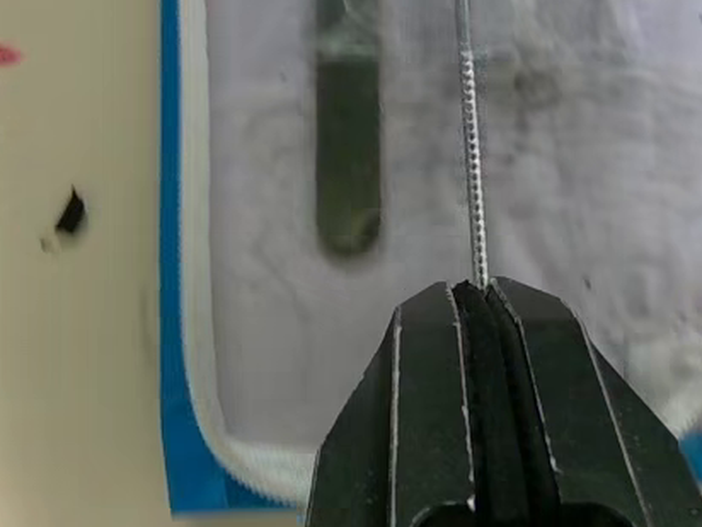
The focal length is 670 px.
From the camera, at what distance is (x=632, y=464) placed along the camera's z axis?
59 millimetres

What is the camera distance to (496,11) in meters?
0.110

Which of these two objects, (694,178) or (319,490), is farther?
(694,178)

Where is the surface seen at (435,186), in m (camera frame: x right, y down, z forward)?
(0.014, -0.013, 0.110)

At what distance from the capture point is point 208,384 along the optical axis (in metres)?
0.116

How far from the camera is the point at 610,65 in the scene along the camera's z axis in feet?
0.356

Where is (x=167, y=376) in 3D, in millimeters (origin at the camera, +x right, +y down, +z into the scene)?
(-30, 19, 115)

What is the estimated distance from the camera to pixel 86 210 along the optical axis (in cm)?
12.1

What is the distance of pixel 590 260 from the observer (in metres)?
0.107

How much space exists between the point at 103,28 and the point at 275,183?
4.3 centimetres

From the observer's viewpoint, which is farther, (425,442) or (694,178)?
(694,178)

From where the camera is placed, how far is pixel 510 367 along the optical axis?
2.98 inches

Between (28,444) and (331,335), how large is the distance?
0.057 meters

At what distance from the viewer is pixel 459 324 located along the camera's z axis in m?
0.086

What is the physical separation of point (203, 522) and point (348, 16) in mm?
90

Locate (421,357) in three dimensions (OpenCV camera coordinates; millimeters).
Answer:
(8, 10, 70)

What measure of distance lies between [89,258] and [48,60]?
1.41 inches

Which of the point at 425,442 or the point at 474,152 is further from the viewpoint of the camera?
the point at 474,152

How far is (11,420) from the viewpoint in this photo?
0.121 m

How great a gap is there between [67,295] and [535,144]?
8.5cm
